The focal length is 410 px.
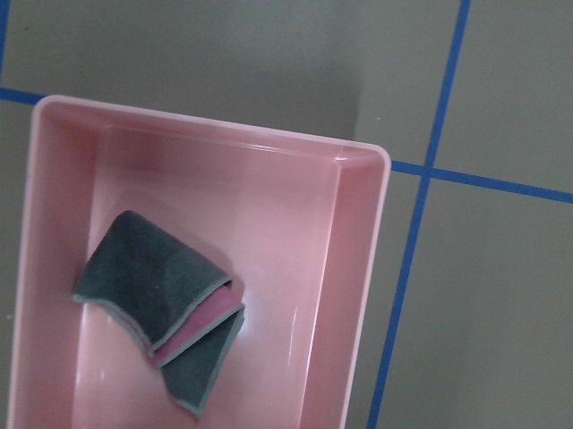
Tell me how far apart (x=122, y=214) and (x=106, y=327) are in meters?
0.11

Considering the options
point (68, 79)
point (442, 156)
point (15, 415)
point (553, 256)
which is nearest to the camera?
point (15, 415)

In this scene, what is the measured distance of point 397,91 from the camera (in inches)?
15.72

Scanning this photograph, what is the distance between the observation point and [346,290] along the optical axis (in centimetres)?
35.0

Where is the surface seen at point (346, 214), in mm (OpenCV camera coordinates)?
(53, 1, 371)

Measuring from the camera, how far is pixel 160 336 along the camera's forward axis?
373 millimetres

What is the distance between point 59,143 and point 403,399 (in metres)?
0.41

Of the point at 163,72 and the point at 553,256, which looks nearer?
the point at 163,72

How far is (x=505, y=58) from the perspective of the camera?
40.7 cm

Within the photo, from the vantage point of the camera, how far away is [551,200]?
0.43 metres

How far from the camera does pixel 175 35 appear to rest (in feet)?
1.21

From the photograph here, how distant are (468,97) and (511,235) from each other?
151 millimetres

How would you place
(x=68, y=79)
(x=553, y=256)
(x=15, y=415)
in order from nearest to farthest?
(x=15, y=415), (x=68, y=79), (x=553, y=256)

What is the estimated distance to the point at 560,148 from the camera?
0.43 m

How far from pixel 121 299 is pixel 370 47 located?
12.96 inches

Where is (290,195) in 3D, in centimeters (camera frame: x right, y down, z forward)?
(0.3, -1.7, 39.8)

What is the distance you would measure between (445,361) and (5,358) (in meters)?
0.44

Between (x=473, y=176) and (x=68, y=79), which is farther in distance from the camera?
(x=473, y=176)

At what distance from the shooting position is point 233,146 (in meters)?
0.39

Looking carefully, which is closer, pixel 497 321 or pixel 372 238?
pixel 372 238

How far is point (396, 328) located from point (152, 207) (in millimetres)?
274

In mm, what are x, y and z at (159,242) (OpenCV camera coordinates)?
(-114, 26, 369)

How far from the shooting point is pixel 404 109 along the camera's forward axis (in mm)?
403
